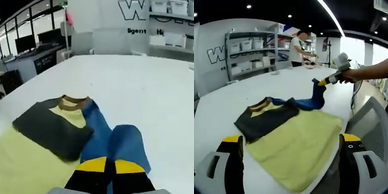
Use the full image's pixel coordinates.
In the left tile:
Input: What depth does the camera see the surface at [157, 172] at? (in inches) A rough figure will do. Format: JSON
Output: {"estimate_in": 8}
Input: how far away is the surface at [186, 109] from the camera in this shot
(in inches) A rough figure will do. Format: JSON
Output: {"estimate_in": 13}
Input: What's the depth of the surface at [129, 117] in this frame? (in inches) A rough figure will do. Format: JSON
Output: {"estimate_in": 14}
Input: What's the distance between the surface at [124, 121] and the blue sleeve @ [117, 145]? (in inches) A rough figure will do. Format: JSON
Output: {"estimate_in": 9}
Input: What's the z-distance of the blue sleeve @ [117, 145] from the camera? (in inches) A rough figure will do. Format: JSON
Output: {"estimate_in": 4}
Input: i need the depth for the surface at [24, 147]
(in inches) A rough figure will do. Format: JSON
Output: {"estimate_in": 11}
Input: Along the viewing direction, how far away is the surface at [190, 88]? (in inches) A rough figure will do. Format: JSON
Output: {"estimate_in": 18}
